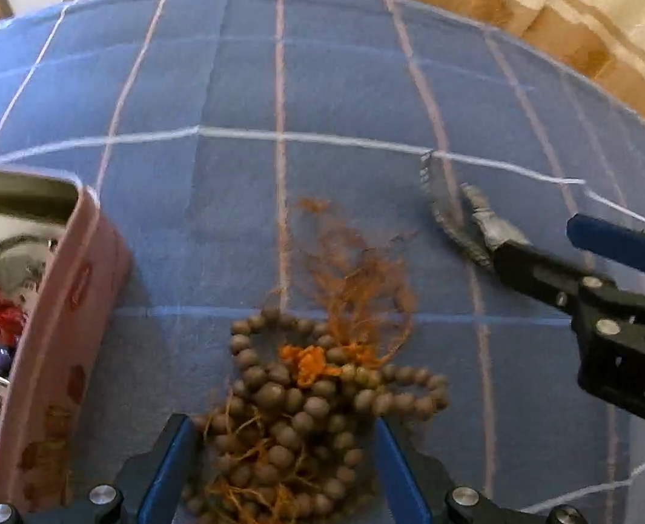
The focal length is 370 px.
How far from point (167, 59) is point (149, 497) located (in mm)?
229

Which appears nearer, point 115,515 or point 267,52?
point 115,515

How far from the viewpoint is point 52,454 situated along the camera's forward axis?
3.67 inches

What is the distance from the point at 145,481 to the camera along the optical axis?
0.069 m

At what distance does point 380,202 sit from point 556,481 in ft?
0.535

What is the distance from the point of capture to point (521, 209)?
190 millimetres

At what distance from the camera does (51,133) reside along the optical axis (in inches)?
6.36

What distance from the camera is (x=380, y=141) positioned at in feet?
0.621

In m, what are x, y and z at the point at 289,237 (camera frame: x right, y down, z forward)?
(-0.014, -0.011, 0.158)

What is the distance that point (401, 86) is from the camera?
0.698ft

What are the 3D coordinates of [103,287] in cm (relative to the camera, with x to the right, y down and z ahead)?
(-8.1, 0.7, 12.3)

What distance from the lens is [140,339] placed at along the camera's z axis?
130mm

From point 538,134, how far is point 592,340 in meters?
0.199

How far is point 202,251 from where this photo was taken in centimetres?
14.9

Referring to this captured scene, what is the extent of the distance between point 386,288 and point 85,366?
12.6cm

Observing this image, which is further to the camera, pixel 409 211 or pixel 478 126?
pixel 478 126

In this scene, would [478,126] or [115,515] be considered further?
[478,126]

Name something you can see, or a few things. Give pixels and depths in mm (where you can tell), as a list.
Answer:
- box (60,369): 99 mm
- bead necklace (309,411)
